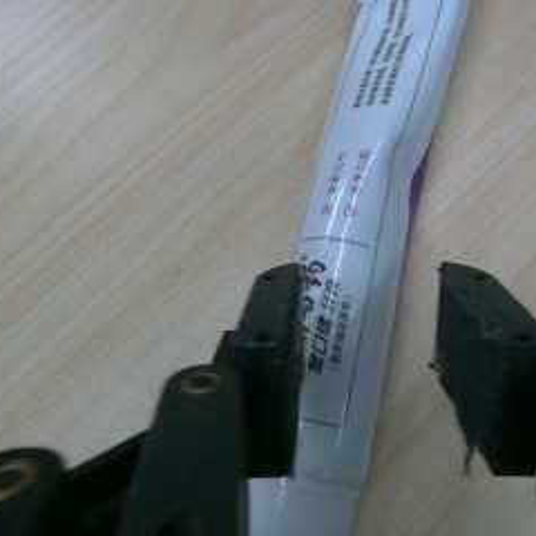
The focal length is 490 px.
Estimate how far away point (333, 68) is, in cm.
17.1
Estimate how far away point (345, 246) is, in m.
0.130
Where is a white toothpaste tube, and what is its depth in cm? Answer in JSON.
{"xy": [407, 30], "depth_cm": 15.0}
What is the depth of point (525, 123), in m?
0.159
